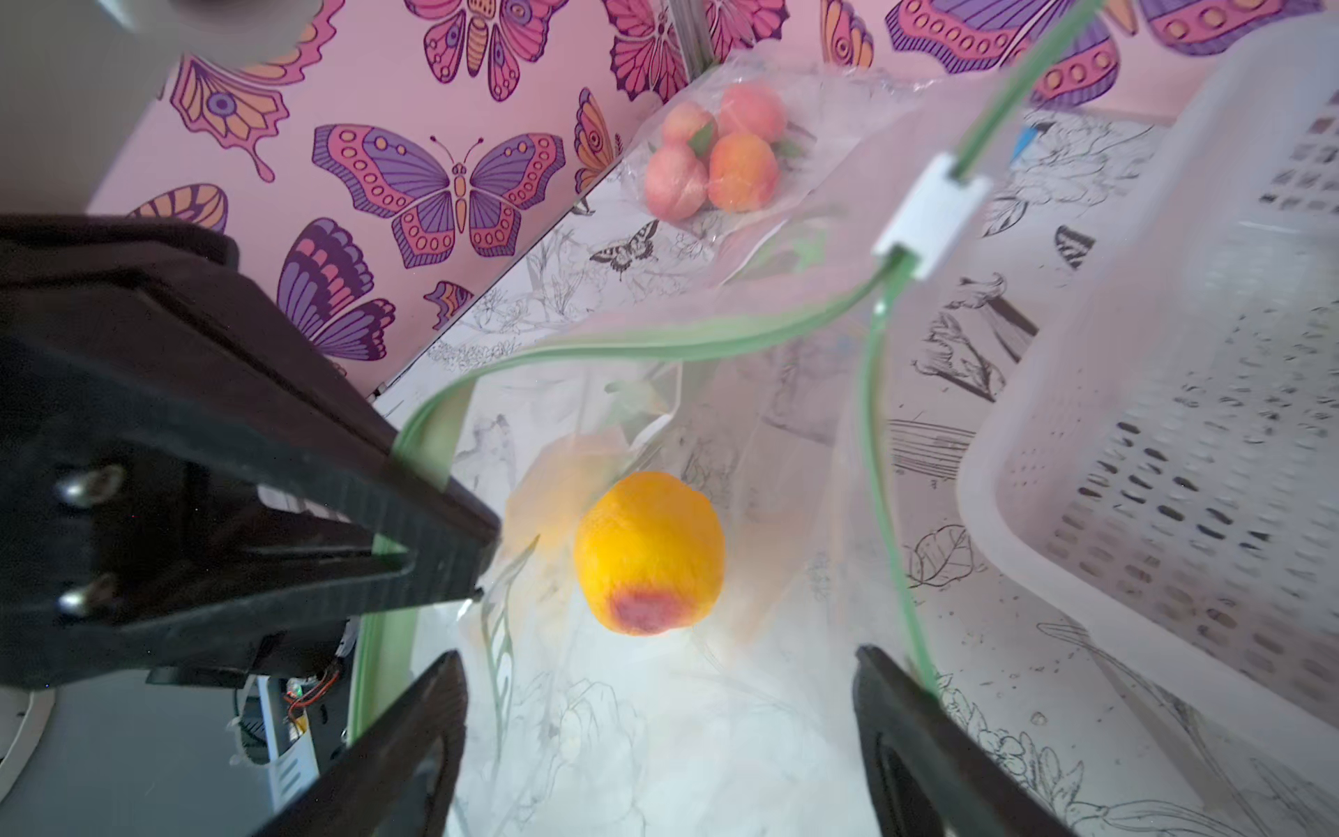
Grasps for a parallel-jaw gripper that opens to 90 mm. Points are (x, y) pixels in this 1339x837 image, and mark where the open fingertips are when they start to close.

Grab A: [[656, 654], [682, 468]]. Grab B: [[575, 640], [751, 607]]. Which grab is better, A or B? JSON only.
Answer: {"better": "A", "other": "slips"}

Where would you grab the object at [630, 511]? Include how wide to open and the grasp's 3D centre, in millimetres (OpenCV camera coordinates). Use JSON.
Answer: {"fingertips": [[571, 554], [729, 508]], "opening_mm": 90, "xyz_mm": [-6, 60, 249]}

